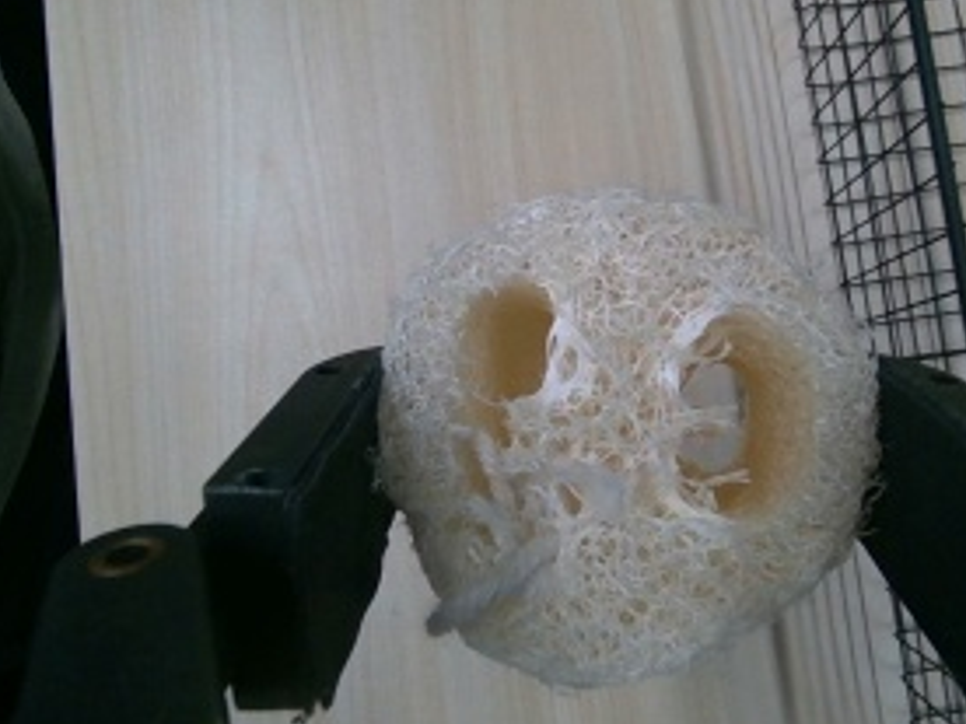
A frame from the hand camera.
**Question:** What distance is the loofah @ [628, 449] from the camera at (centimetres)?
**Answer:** 8.1 centimetres

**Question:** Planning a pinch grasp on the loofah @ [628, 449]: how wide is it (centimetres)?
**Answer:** 5.6 centimetres

